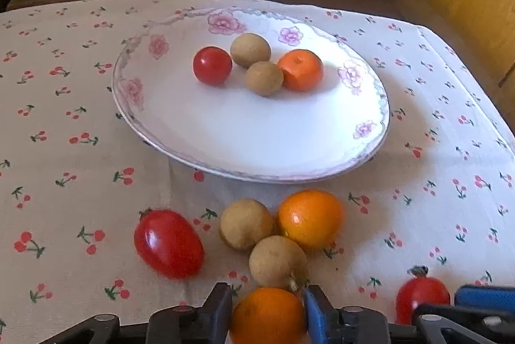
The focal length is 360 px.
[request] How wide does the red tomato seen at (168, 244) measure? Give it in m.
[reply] Around 0.037 metres
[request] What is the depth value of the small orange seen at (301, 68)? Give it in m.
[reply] Around 0.248 metres
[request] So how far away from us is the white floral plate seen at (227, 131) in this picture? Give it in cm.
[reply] Around 22.6 centimetres
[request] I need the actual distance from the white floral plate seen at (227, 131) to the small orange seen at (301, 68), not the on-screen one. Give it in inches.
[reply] Around 3.0 inches
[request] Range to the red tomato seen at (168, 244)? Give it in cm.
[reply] Around 16.1 centimetres
